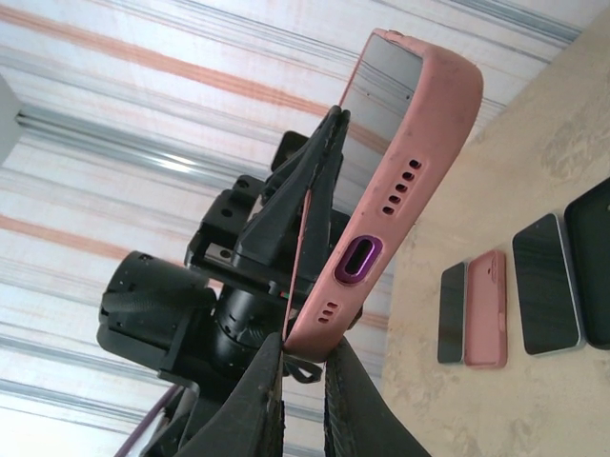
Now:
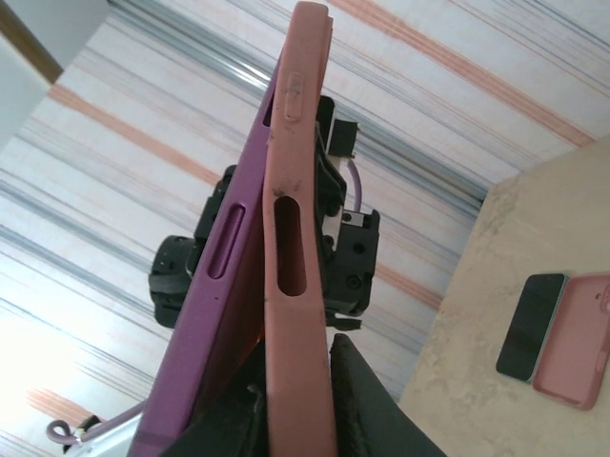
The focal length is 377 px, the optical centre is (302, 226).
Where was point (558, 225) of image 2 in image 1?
[452, 224]
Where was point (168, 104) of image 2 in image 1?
[93, 202]
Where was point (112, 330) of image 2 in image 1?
[70, 442]
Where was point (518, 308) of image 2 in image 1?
[440, 303]
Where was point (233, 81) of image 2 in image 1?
[153, 170]
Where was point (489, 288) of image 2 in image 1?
[419, 294]
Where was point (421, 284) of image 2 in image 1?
[368, 310]
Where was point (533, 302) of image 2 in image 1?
[449, 293]
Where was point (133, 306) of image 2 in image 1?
[90, 408]
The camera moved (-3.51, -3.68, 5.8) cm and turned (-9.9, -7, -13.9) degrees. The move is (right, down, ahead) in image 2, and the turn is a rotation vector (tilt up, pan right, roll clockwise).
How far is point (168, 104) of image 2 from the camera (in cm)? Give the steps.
Same point in image 1: (93, 202)
Lens distortion: small
Corrected for the turn = (93, 202) rotated by (9.9, 7, 13.9) degrees = (162, 95)
Shift in y = 95 - 104 = -9 px, too small to triangulate
Estimated depth ≈ 81.8 cm
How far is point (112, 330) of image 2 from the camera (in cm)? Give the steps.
Same point in image 1: (70, 442)
Lens distortion: small
Corrected for the turn = (70, 442) rotated by (9.9, 7, 13.9) degrees = (110, 305)
Shift in y = 305 - 330 = -25 px
Pixels from centre = 305 - 226 = 79 px
Depth = (focal length * move down - pixels from centre * move ahead) / shift = (377 * (-3.68) - 79 * 5.8) / (-25) = (-1387.36 - 458.2) / (-25) = -1845.56 / (-25) = 73.8 cm
